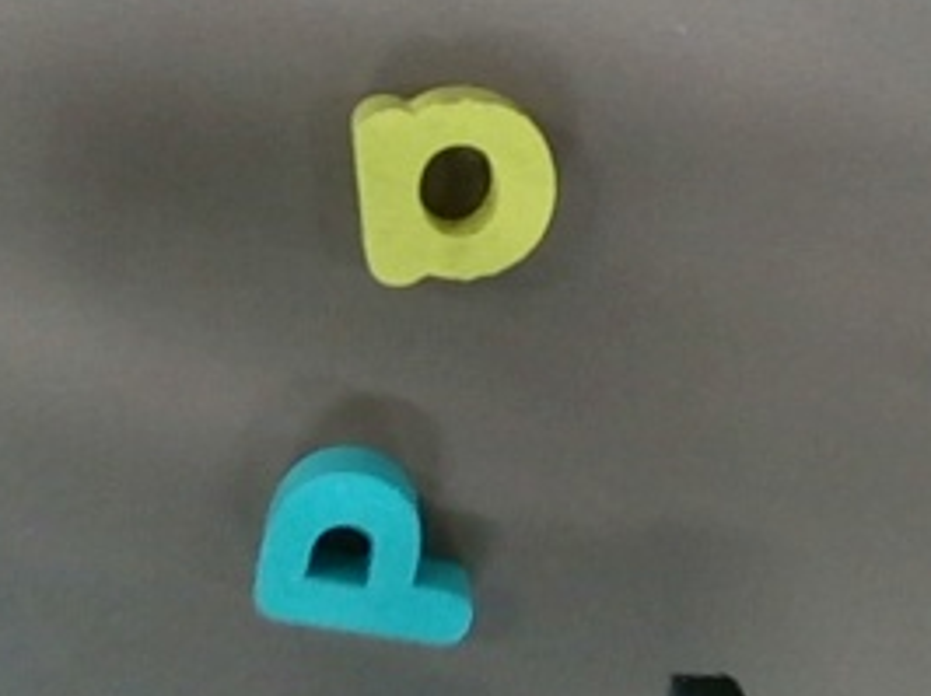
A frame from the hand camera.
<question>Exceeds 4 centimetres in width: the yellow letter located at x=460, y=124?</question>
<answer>no</answer>
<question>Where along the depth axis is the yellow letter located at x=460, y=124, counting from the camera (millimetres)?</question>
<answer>169 millimetres</answer>
